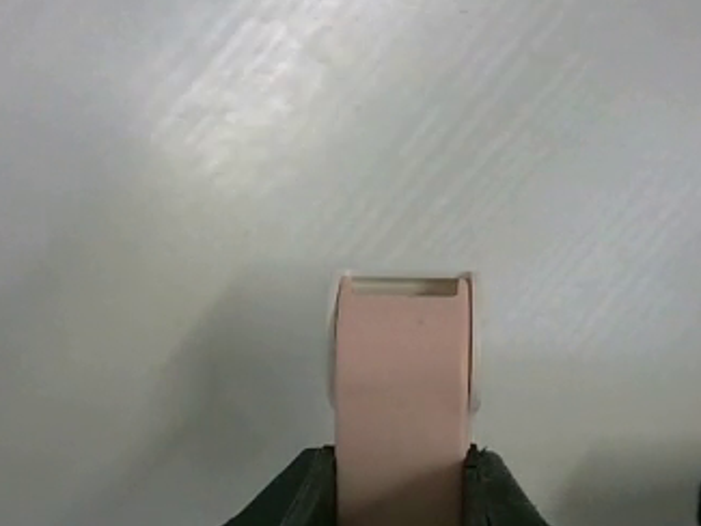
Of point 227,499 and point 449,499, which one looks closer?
point 449,499

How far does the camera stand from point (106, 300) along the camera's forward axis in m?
0.202

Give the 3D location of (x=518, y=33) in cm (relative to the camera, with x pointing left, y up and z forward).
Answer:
(-4.4, 5.9, 22.3)

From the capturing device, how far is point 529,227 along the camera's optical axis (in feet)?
0.750

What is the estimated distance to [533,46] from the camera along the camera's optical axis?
0.224 meters

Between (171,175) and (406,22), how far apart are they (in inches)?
2.69

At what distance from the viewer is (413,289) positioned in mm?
138

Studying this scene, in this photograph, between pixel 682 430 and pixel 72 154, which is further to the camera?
pixel 682 430

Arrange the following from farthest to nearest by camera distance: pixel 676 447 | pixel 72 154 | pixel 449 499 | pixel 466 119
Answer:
pixel 676 447 → pixel 466 119 → pixel 72 154 → pixel 449 499

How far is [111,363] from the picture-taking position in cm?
20.3

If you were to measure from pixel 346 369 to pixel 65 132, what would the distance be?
0.099m

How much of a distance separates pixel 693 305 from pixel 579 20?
8.9cm

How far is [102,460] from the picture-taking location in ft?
0.670

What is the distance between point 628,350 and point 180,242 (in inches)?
5.10

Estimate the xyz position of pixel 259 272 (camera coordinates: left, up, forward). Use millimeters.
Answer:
(22, -3, 211)

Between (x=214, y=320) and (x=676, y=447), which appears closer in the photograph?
(x=214, y=320)

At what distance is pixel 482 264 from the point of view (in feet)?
0.741

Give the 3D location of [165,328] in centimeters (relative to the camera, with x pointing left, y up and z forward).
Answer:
(4.4, -1.6, 20.6)

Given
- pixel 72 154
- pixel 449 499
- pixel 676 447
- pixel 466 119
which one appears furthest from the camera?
pixel 676 447

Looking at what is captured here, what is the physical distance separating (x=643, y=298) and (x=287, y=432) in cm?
11.0

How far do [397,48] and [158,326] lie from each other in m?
0.089

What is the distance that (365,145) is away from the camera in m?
0.215

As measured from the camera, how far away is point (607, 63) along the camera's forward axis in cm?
23.0
